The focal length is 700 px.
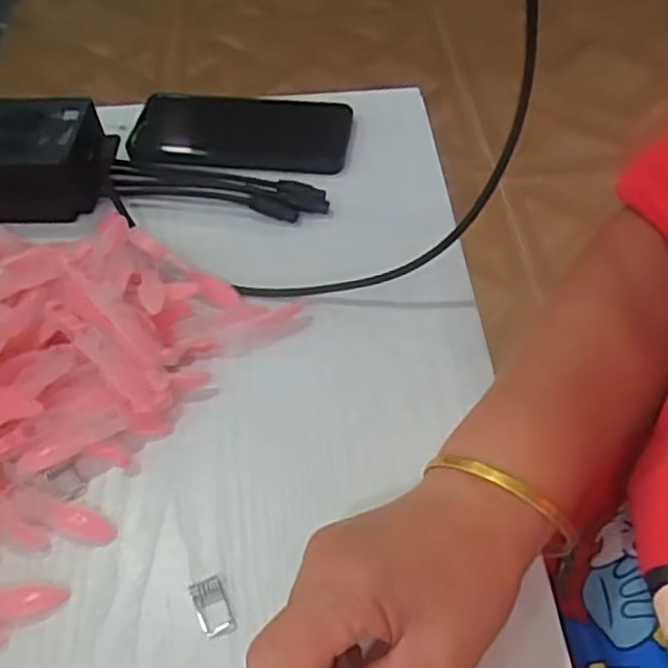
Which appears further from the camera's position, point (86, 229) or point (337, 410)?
point (86, 229)

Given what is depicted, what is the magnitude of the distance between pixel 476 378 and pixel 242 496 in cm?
14.0

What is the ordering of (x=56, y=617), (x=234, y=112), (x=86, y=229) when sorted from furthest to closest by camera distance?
(x=234, y=112)
(x=86, y=229)
(x=56, y=617)

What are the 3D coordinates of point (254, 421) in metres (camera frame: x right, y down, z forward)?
(-0.042, 0.046, 0.367)

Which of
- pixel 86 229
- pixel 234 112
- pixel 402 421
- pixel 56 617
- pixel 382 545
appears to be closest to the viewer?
pixel 382 545

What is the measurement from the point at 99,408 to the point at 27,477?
0.05m

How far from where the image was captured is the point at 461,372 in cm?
38.7

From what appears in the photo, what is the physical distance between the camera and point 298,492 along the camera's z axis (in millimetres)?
340

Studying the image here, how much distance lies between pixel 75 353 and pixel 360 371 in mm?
151

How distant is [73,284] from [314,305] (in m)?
0.13

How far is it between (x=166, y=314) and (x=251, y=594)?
0.16m

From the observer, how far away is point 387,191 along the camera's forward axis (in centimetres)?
49.7

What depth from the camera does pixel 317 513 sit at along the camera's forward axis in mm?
335

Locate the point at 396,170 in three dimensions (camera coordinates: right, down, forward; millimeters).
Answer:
(46, -119, 517)

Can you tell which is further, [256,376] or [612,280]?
[256,376]

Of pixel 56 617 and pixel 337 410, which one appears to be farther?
pixel 337 410

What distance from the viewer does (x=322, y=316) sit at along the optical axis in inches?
16.24

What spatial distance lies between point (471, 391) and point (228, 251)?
187 millimetres

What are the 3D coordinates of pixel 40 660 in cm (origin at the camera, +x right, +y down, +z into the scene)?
(-12.3, 13.6, 28.9)

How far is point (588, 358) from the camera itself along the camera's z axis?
0.31 meters

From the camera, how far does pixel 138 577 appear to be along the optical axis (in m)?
0.31

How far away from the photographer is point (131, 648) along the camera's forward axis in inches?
11.50

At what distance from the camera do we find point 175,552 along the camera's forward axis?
0.32 metres
